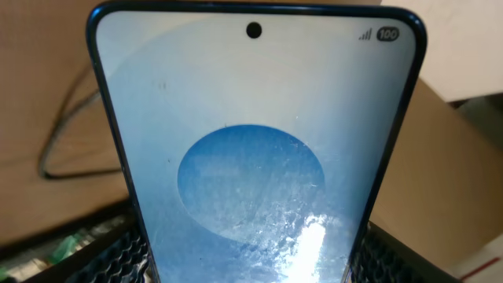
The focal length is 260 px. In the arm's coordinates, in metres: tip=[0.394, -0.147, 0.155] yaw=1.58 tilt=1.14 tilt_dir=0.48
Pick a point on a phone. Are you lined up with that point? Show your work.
Phone: pixel (257, 90)
Going straight down, the gripper lands at: (250, 232)
Offset right in the picture ≈ 0.029 m
Offset up in the picture ≈ 0.038 m
Picture right, in the arm's axes = (cos(yaw), sin(yaw)) = (cos(1.58), sin(1.58)) = (-0.009, 1.000)
Picture up, in the arm's axes = (-sin(yaw), cos(yaw)) = (-1.000, -0.009)
Move = offset right · picture right + offset up · picture up = 0.029 · (-0.009, 1.000) + 0.038 · (-1.000, -0.009) = (-0.038, 0.029) m
Goal = tip + move = (0.394, -0.147) + (-0.038, 0.029) = (0.356, -0.118) m
Length of the move = √((-0.038)² + 0.029²) = 0.048 m
Lined up (within 0.02 m)? 0.048 ≥ 0.02, so no
